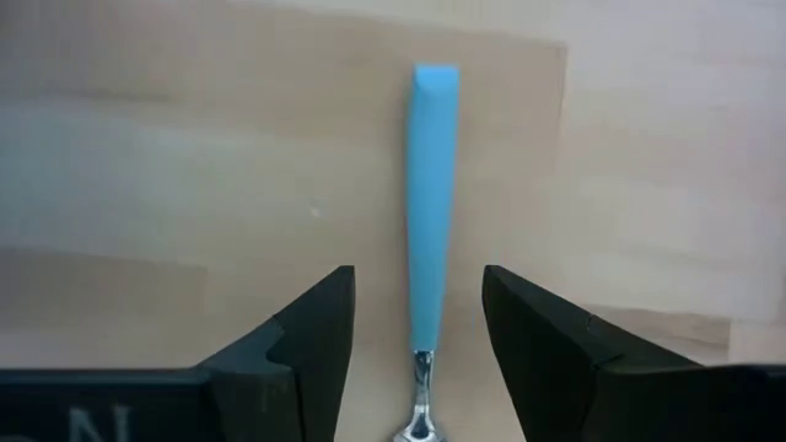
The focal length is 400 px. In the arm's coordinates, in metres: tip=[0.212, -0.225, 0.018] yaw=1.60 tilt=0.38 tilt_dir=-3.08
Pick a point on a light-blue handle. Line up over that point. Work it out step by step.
Light-blue handle: at (431, 209)
Spot straight below the gripper: (424, 277)
Offset right in the picture ≈ 0.003 m
Offset up in the picture ≈ 0.021 m
Picture right, in the arm's axes = (cos(yaw), sin(yaw)) = (cos(1.60), sin(1.60)) = (-0.029, 1.000)
Picture up, in the arm's axes = (-sin(yaw), cos(yaw)) = (-1.000, -0.029)
Move = offset right × picture right + offset up × picture up = 0.003 × (-0.029, 1.000) + 0.021 × (-1.000, -0.029) = (-0.021, 0.002) m
Goal = tip + move = (0.212, -0.225) + (-0.021, 0.002) = (0.191, -0.223) m
Distance to move = √((-0.021)² + 0.002²) = 0.021 m
Lined up before moving (within 0.02 m)? 0.021 ≥ 0.02, so no
